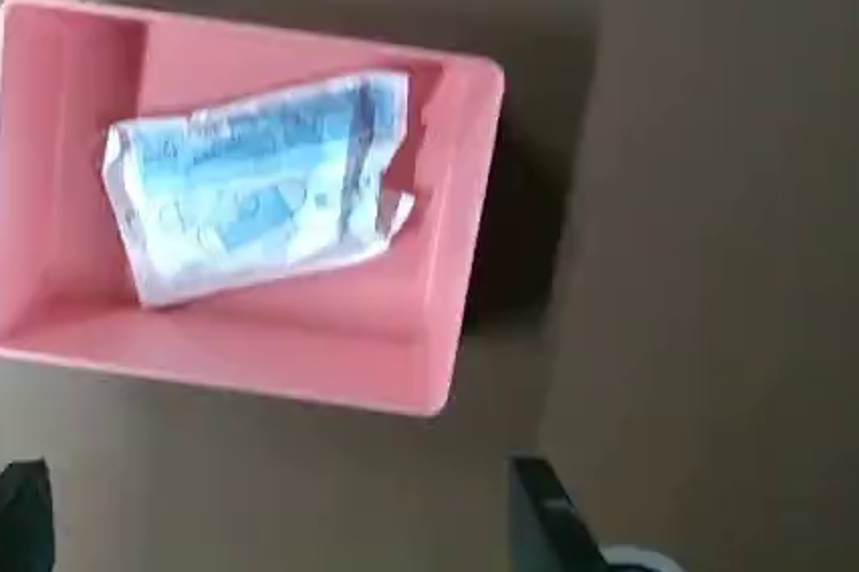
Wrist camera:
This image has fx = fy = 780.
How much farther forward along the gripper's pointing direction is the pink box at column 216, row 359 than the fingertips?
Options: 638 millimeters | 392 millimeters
392 millimeters
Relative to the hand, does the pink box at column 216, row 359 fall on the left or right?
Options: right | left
left
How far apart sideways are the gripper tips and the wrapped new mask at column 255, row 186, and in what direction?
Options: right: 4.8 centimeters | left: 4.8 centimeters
left: 4.8 centimeters
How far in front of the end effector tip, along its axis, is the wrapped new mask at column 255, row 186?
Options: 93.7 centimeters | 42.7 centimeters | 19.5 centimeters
42.7 centimeters
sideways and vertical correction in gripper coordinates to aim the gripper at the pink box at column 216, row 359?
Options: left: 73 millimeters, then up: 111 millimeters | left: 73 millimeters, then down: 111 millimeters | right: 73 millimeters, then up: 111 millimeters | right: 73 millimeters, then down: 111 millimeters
left: 73 millimeters, then down: 111 millimeters
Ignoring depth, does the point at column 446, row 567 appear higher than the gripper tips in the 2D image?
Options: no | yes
no
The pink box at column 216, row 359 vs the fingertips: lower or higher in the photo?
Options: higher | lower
higher
